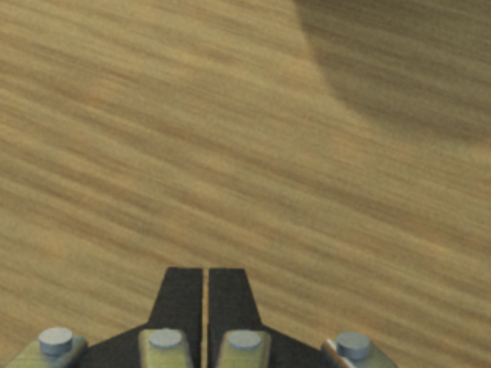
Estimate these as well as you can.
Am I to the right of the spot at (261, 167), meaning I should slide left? no
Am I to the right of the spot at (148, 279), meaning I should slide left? yes
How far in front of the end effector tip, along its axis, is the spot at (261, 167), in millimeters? 125 mm from the fingertips.
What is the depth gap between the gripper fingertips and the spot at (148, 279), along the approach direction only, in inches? 4.1 in.
